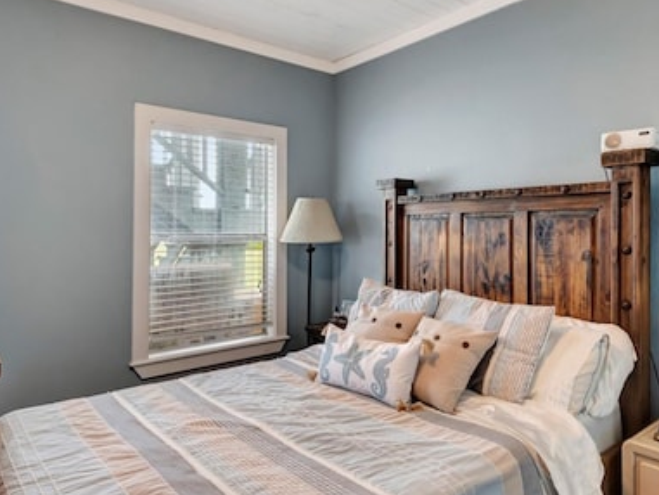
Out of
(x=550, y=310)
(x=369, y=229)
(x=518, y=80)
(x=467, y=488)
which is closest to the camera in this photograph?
(x=467, y=488)

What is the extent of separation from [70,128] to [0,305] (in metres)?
0.99

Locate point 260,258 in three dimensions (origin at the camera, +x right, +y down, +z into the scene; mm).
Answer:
(-479, 75, 3686)

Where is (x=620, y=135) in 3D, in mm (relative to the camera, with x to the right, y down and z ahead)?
(1253, -481, 2008)

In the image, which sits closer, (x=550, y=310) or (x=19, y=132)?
(x=550, y=310)

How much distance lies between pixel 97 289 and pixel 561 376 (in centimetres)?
251

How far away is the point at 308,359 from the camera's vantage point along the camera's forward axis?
8.85 ft

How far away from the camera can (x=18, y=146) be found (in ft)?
9.12

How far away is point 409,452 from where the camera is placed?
1577 mm

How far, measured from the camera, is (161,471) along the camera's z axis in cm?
154

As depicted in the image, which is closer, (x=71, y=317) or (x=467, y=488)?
(x=467, y=488)

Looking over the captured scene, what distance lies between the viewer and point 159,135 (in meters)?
3.22

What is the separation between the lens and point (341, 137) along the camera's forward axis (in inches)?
153

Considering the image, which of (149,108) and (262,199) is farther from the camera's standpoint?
(262,199)

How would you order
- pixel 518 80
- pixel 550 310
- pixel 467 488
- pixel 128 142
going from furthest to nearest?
1. pixel 128 142
2. pixel 518 80
3. pixel 550 310
4. pixel 467 488

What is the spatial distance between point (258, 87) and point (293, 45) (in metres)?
0.39

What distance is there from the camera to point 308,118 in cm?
383

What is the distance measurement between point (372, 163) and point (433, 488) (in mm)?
2573

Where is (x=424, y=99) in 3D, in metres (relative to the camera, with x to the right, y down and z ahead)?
(0.63, -0.97, 3.18)

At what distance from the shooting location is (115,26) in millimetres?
3004

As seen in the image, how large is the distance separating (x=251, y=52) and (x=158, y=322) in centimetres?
190

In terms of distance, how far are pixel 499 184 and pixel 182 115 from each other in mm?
1994

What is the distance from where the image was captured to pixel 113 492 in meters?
1.42
